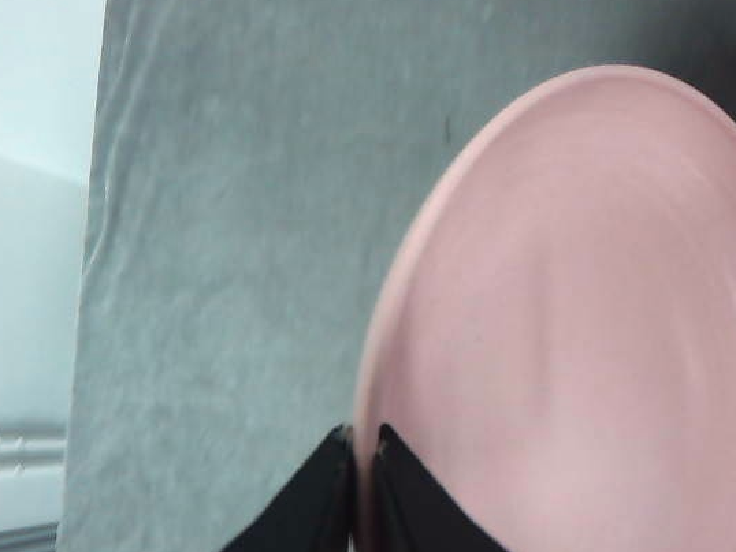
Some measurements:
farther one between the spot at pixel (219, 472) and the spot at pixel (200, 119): spot at pixel (200, 119)
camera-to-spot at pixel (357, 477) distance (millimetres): 108
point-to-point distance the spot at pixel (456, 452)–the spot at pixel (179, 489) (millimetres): 376
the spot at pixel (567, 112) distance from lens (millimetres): 178
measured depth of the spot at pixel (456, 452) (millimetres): 158
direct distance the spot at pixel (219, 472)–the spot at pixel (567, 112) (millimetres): 379
